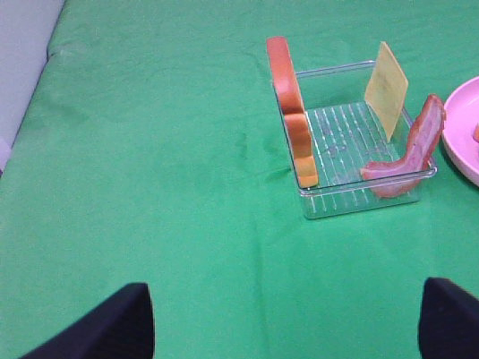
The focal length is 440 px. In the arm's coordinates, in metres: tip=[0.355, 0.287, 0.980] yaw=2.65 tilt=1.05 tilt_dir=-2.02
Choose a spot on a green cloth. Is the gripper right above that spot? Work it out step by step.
Green cloth: pixel (148, 174)
Where the gripper would land: below the picture
Gap right in the picture ≈ -0.168 m
Gap up in the picture ≈ 0.288 m
Picture right, in the arm's axes = (cos(yaw), sin(yaw)) = (cos(2.65), sin(2.65)) = (-0.882, 0.472)
Picture up, in the arm's axes = (-sin(yaw), cos(yaw)) = (-0.472, -0.882)
Move = gap right × picture right + gap up × picture up = -0.168 × (-0.882, 0.472) + 0.288 × (-0.472, -0.882) = (0.012, -0.333) m
Target = tip + move = (0.355, 0.287) + (0.012, -0.333) = (0.367, -0.046) m
Distance to move = √(0.012² + (-0.333)²) = 0.333 m
Lined up (within 0.02 m)? 0.333 ≥ 0.02, so no
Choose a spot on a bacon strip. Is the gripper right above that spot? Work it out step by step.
Bacon strip: pixel (426, 129)
Where the gripper would land: below the picture
Gap right in the picture ≈ 0.128 m
Gap up in the picture ≈ 0.265 m
Picture right, in the arm's axes = (cos(yaw), sin(yaw)) = (cos(2.65), sin(2.65)) = (-0.882, 0.472)
Picture up, in the arm's axes = (-sin(yaw), cos(yaw)) = (-0.472, -0.882)
Move = gap right × picture right + gap up × picture up = 0.128 × (-0.882, 0.472) + 0.265 × (-0.472, -0.882) = (-0.238, -0.173) m
Target = tip + move = (0.355, 0.287) + (-0.238, -0.173) = (0.117, 0.114) m
Distance to move = √((-0.238)² + (-0.173)²) = 0.294 m
Lined up (within 0.02 m)? 0.294 ≥ 0.02, so no
